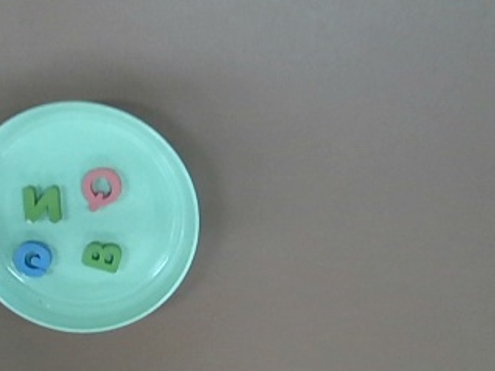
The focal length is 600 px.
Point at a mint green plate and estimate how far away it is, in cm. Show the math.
Pixel: (55, 142)
Edge pixels: (78, 102), (78, 331)
Apparent span = 331 - 102 = 229 px
Physical span ≈ 19.8 cm
Depth = focal length × physical span / apparent span = 600 × 19.8 / 229 = 51.9 cm
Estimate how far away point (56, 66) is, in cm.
48.7
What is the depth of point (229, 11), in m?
0.48
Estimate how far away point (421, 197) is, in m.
0.52
